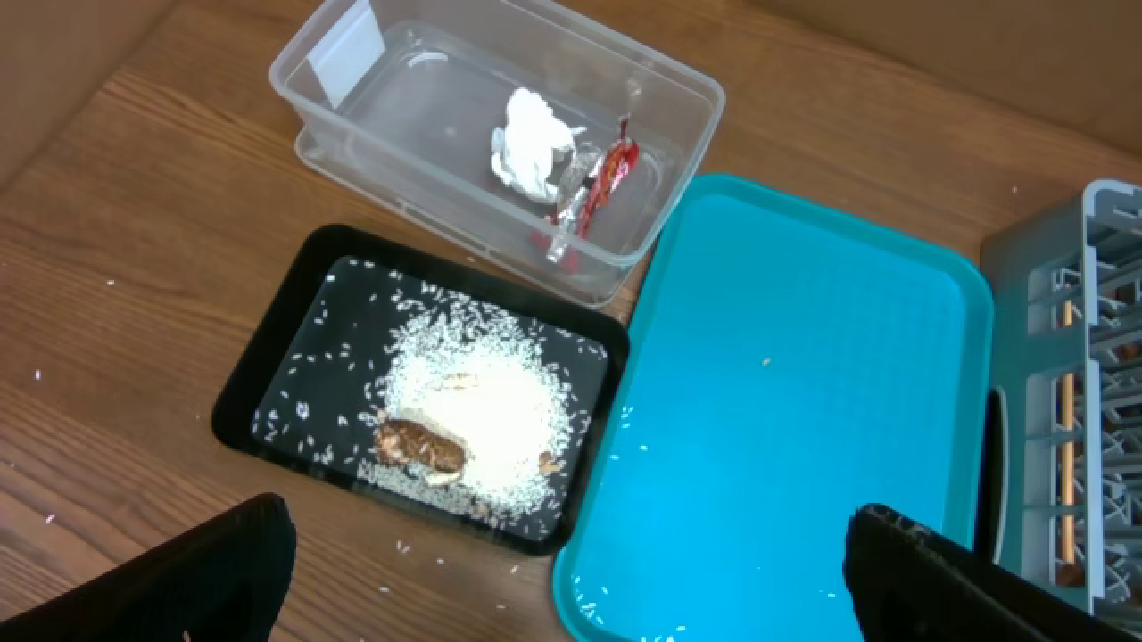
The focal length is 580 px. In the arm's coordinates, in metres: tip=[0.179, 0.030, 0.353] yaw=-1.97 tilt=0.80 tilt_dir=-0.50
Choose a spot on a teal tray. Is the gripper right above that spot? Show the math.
Teal tray: at (803, 393)
Where the gripper would land: (517, 526)
Offset right in the picture ≈ 0.235 m
Offset up in the picture ≈ 0.109 m
Picture right, in the arm's axes = (cos(yaw), sin(yaw)) = (cos(-1.97), sin(-1.97)) = (-0.389, -0.921)
Picture up, in the arm's axes = (-sin(yaw), cos(yaw)) = (0.921, -0.389)
Move = offset right · picture right + offset up · picture up = 0.235 · (-0.389, -0.921) + 0.109 · (0.921, -0.389) = (0.009, -0.259) m
Goal = tip + move = (0.179, 0.030) + (0.009, -0.259) = (0.188, -0.229) m
Length of the move = √(0.009² + (-0.259)²) = 0.259 m
Lined up (within 0.02 m)? 0.259 ≥ 0.02, so no
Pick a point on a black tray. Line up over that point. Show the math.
Black tray: at (339, 250)
Where the gripper would land: (517, 526)
Offset right in the picture ≈ -0.157 m
Offset up in the picture ≈ 0.215 m
Picture right, in the arm's axes = (cos(yaw), sin(yaw)) = (cos(-1.97), sin(-1.97)) = (-0.389, -0.921)
Picture up, in the arm's axes = (-sin(yaw), cos(yaw)) = (0.921, -0.389)
Move = offset right · picture right + offset up · picture up = -0.157 · (-0.389, -0.921) + 0.215 · (0.921, -0.389) = (0.259, 0.061) m
Goal = tip + move = (0.179, 0.030) + (0.259, 0.061) = (0.438, 0.091) m
Length of the move = √(0.259² + 0.061²) = 0.266 m
Already lined up (within 0.02 m)? 0.266 ≥ 0.02, so no
